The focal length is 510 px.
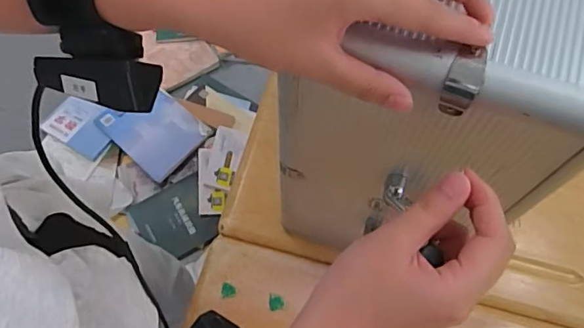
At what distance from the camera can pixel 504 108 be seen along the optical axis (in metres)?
0.275

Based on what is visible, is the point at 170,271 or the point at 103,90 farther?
the point at 170,271

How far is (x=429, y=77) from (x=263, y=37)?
94mm

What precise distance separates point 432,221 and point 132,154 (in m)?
1.204

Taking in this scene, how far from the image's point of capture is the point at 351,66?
0.264 meters

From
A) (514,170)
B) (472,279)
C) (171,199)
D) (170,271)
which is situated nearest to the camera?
(472,279)

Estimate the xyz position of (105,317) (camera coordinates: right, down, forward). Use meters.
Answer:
(-0.139, 0.115, 0.382)

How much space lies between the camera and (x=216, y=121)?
1.411 m

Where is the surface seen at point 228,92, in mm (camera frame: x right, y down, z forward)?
(-184, -207, 1468)

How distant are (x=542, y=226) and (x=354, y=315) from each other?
1.490 ft

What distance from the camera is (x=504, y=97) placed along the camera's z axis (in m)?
0.272

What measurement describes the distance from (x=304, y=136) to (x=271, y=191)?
0.476 feet

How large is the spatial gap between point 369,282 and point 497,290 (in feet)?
1.279

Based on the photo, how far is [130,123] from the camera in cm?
140.7

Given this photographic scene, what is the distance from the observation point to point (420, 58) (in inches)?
10.83

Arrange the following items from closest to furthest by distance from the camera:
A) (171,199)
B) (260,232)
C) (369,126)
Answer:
(369,126) < (260,232) < (171,199)

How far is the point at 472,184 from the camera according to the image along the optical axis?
0.279m

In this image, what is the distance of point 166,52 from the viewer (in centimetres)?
151.6

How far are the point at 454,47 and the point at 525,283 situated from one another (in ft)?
1.418

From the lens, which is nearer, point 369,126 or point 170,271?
point 369,126

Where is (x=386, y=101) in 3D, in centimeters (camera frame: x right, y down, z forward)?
(5.1, -3.4, 27.5)

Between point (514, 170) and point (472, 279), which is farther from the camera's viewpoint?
point (514, 170)

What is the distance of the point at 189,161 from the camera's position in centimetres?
134.9
